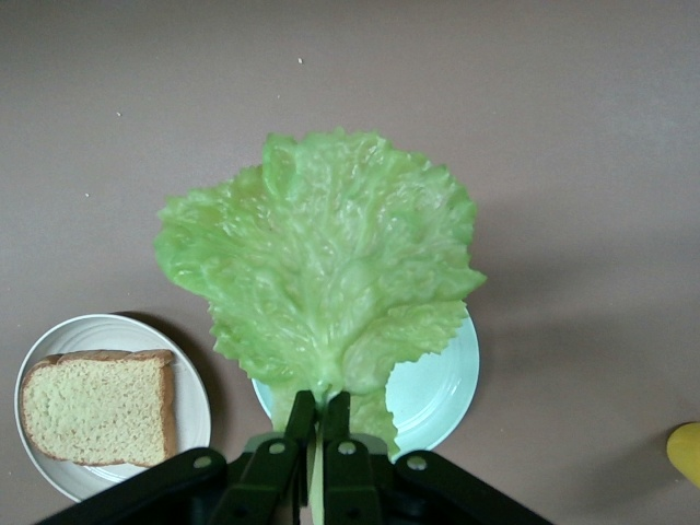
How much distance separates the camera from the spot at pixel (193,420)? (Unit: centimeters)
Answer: 41.2
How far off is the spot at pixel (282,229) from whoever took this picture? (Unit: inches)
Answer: 5.7
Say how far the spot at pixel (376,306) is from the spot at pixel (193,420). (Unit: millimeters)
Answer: 342
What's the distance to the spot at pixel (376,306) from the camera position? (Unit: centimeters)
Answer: 14.6
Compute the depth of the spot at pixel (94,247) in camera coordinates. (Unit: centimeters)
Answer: 40.8
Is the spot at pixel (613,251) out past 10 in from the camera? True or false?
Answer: True.
